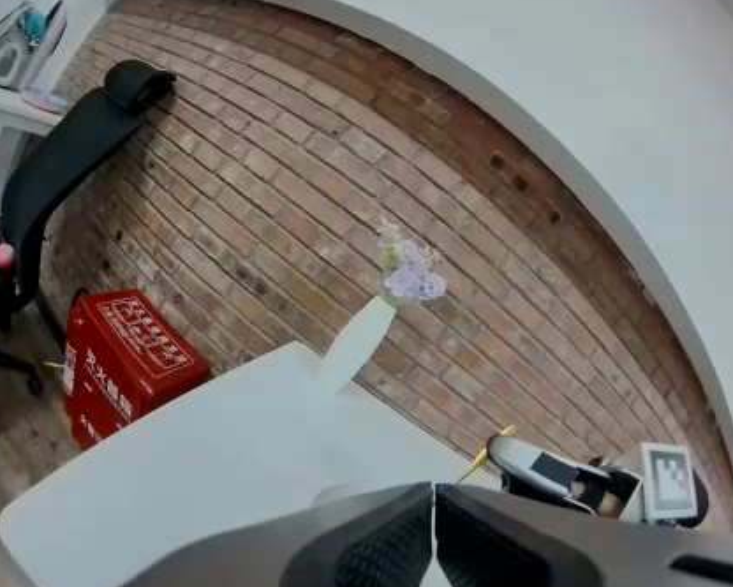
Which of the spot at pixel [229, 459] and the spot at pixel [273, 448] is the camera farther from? The spot at pixel [273, 448]
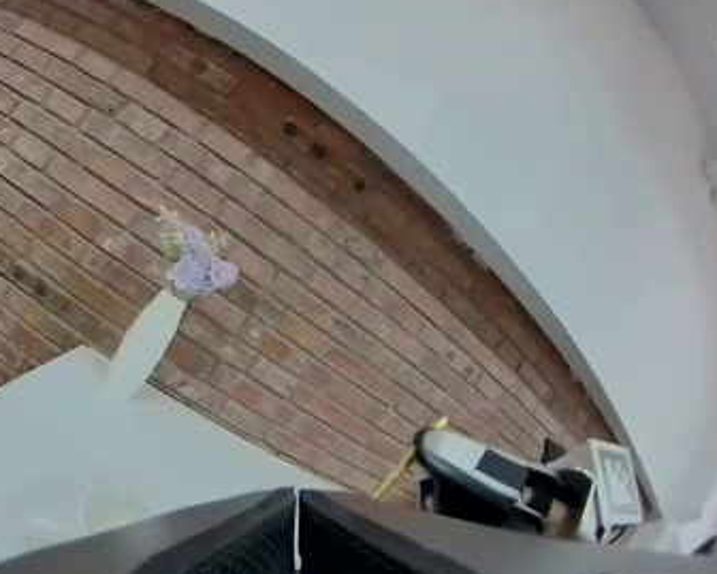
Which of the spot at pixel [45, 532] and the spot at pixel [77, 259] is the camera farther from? The spot at pixel [77, 259]
